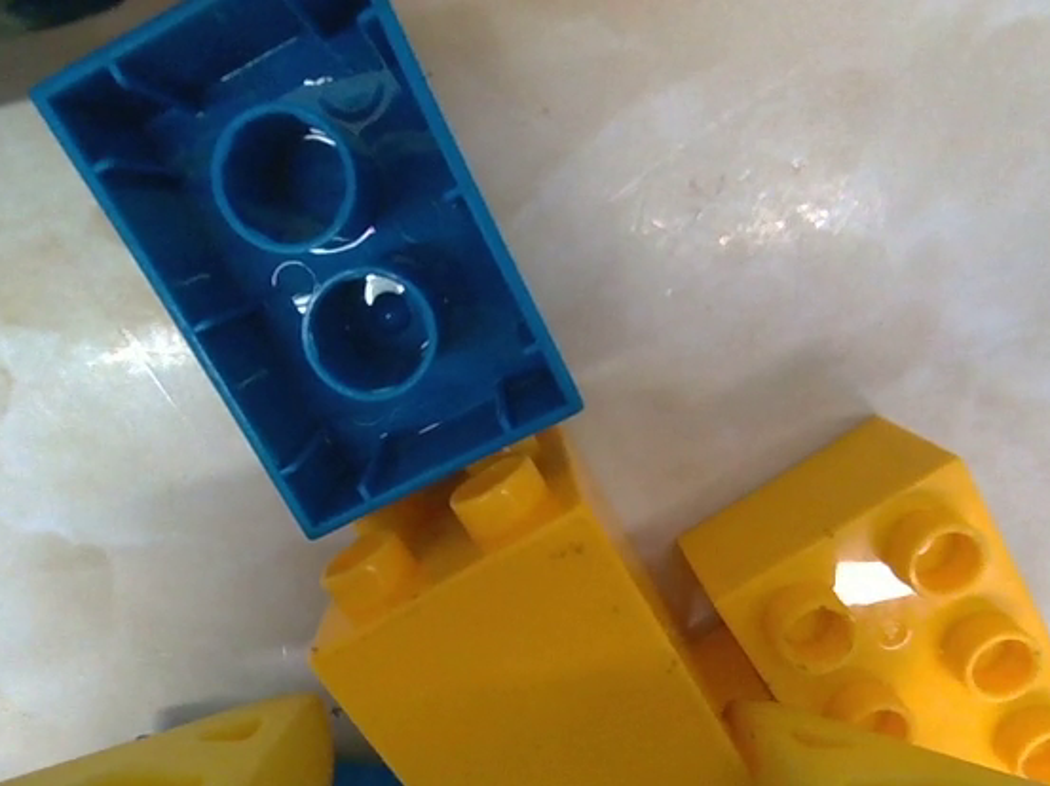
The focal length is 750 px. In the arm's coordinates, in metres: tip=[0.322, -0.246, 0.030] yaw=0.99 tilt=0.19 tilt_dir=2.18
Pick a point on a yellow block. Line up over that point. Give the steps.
Yellow block: at (496, 646)
Where the gripper would land: (525, 734)
Error right in the picture ≈ -0.004 m
Error up in the picture ≈ 0.021 m
Picture right, in the arm's axes = (cos(yaw), sin(yaw)) = (cos(0.99), sin(0.99)) = (0.549, 0.836)
Picture up, in the arm's axes = (-sin(yaw), cos(yaw)) = (-0.836, 0.549)
Move = error right · picture right + error up · picture up = -0.004 · (0.549, 0.836) + 0.021 · (-0.836, 0.549) = (-0.020, 0.008) m
Goal = tip + move = (0.322, -0.246) + (-0.020, 0.008) = (0.302, -0.238) m
Distance to move = √((-0.020)² + 0.008²) = 0.022 m
Lined up before the move (within 0.02 m)? 0.022 ≥ 0.02, so no
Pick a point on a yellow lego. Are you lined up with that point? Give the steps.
Yellow lego: at (862, 578)
Where the gripper would land: (525, 734)
Error right in the picture ≈ 0.038 m
Error up in the picture ≈ 0.022 m
Picture right, in the arm's axes = (cos(yaw), sin(yaw)) = (cos(0.99), sin(0.99)) = (0.549, 0.836)
Picture up, in the arm's axes = (-sin(yaw), cos(yaw)) = (-0.836, 0.549)
Move = error right · picture right + error up · picture up = 0.038 · (0.549, 0.836) + 0.022 · (-0.836, 0.549) = (0.002, 0.044) m
Goal = tip + move = (0.322, -0.246) + (0.002, 0.044) = (0.324, -0.202) m
Distance to move = √(0.002² + 0.044²) = 0.044 m
Lined up (within 0.02 m)? 0.044 ≥ 0.02, so no
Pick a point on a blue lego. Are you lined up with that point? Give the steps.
Blue lego: at (262, 147)
Where the gripper would land: (525, 734)
Error right in the picture ≈ -0.026 m
Error up in the picture ≈ 0.068 m
Picture right, in the arm's axes = (cos(yaw), sin(yaw)) = (cos(0.99), sin(0.99)) = (0.549, 0.836)
Picture up, in the arm's axes = (-sin(yaw), cos(yaw)) = (-0.836, 0.549)
Move = error right · picture right + error up · picture up = -0.026 · (0.549, 0.836) + 0.068 · (-0.836, 0.549) = (-0.071, 0.016) m
Goal = tip + move = (0.322, -0.246) + (-0.071, 0.016) = (0.251, -0.230) m
Distance to move = √((-0.071)² + 0.016²) = 0.073 m
Lined up (within 0.02 m)? 0.073 ≥ 0.02, so no
